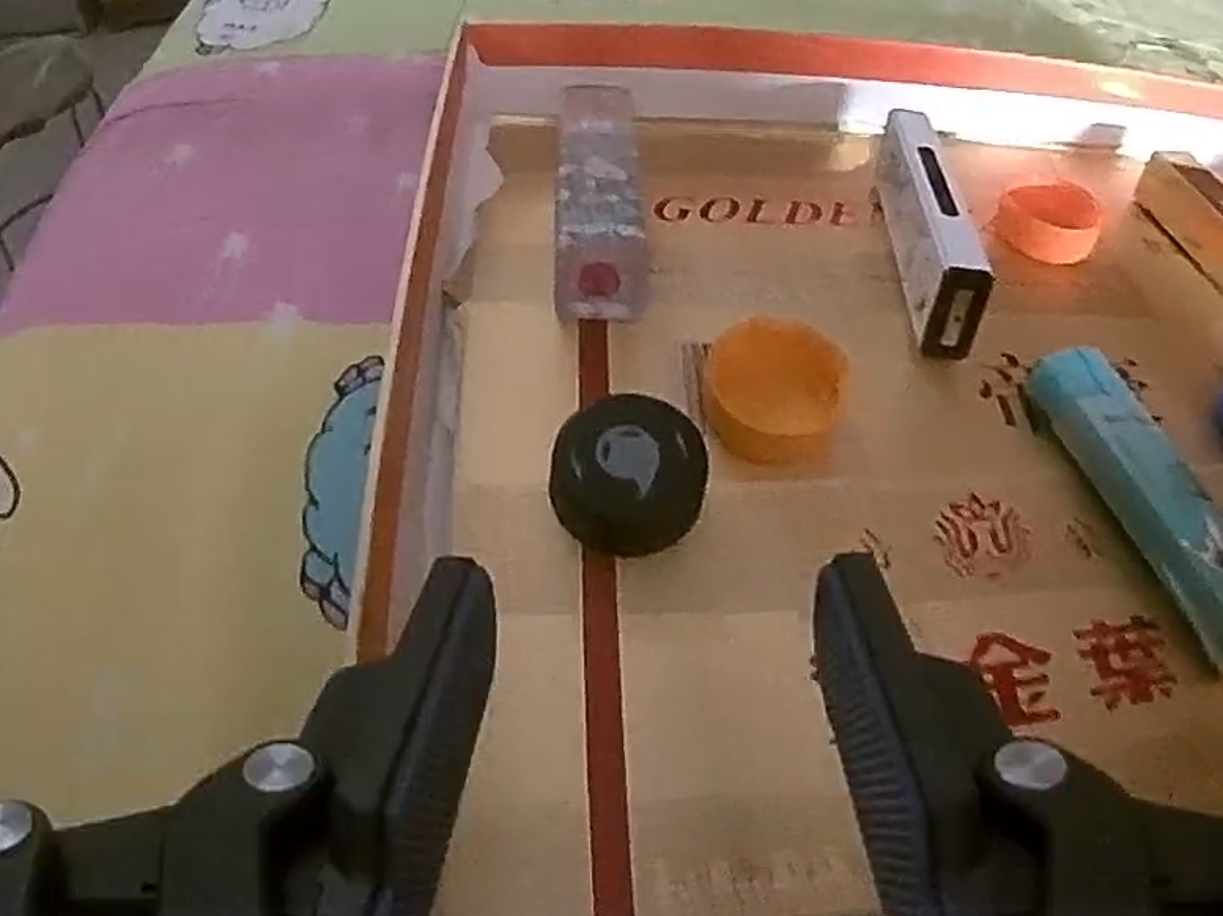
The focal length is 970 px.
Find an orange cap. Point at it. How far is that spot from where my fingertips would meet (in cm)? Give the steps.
Where the fingertips would meet: pixel (659, 583), depth: about 13.1 cm
Orange cap: pixel (779, 391), depth: about 19.4 cm
Forward = object depth - fingertip depth = 19.4 - 13.1 = 6.3 cm
Right of the fingertips: about 2.4 cm
Down from the fingertips: about -2.3 cm
Total distance = sqrt(forward^2 + right^2 + down^2) = sqrt(6.3^2 + 2.4^2 + (-2.3)^2) = 7.1 cm
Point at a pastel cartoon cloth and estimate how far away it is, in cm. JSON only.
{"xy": [170, 336], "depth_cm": 20.7}
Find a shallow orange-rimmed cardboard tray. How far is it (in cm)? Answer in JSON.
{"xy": [422, 241], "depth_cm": 19.6}
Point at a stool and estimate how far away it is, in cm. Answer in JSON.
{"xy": [5, 115], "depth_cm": 91.1}
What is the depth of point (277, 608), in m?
0.164
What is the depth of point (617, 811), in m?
0.144
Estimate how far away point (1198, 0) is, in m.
0.442
